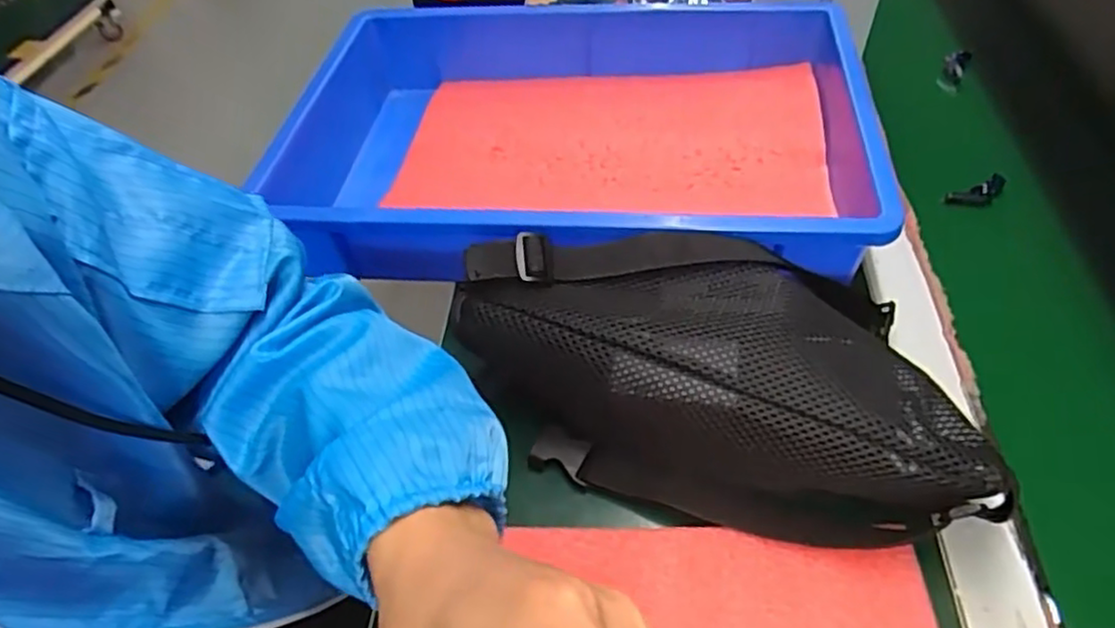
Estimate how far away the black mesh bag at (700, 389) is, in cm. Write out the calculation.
Edge pixels: (452, 307), (1011, 474)
Physical span ≈ 32.9 cm
Span in the image = √((1011 − 452)² + (474 − 307)²) = 583 px
Focal length ≈ 690 px
Depth = focal length × physical span ÷ span in the image = 690 × 32.9 ÷ 583 = 38.9 cm
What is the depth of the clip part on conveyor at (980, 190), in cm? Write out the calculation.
Edge pixels: (946, 203), (1005, 178)
Physical span ≈ 5.1 cm
Span in the image = √((1005 − 946)² + (203 − 178)²) = 64 px
Depth = focal length × physical span ÷ span in the image = 690 × 5.1 ÷ 64 = 55.0 cm
